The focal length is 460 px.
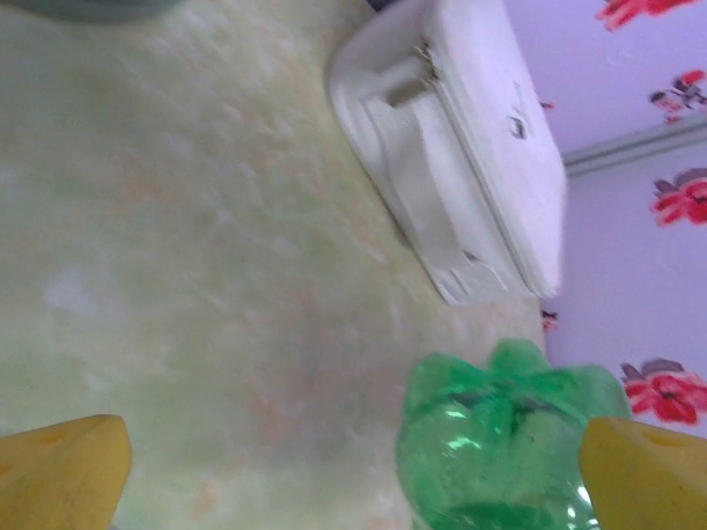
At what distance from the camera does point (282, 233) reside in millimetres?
271

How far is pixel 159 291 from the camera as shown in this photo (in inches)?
7.93

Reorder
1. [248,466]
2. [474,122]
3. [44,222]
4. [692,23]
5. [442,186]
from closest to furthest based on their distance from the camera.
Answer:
[44,222] < [248,466] < [474,122] < [442,186] < [692,23]

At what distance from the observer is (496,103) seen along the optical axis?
346 mm

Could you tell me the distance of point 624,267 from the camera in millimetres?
678

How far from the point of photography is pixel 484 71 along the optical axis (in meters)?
0.331

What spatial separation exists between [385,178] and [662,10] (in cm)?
37.7

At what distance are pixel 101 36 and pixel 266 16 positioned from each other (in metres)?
0.124

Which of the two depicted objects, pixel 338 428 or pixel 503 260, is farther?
pixel 503 260

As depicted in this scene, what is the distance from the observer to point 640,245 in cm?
67.2

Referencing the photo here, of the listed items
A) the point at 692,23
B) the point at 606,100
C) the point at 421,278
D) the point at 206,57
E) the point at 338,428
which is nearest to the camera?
the point at 206,57

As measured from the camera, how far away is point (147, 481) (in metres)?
0.182

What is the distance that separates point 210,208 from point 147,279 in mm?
52

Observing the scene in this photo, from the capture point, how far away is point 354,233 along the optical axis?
32.9 cm

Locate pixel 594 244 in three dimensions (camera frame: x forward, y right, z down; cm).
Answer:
(71.1, 37.6, -3.2)

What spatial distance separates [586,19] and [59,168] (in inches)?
20.48

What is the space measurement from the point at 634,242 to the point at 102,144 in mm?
716

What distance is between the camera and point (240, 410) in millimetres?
224

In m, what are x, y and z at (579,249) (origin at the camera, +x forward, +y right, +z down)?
(0.724, 0.359, -0.025)

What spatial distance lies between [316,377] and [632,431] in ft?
0.674

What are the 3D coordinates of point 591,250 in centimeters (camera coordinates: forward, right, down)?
(71.2, 37.3, -2.3)

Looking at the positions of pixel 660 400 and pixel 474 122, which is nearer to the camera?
pixel 474 122

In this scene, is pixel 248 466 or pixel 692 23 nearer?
pixel 248 466
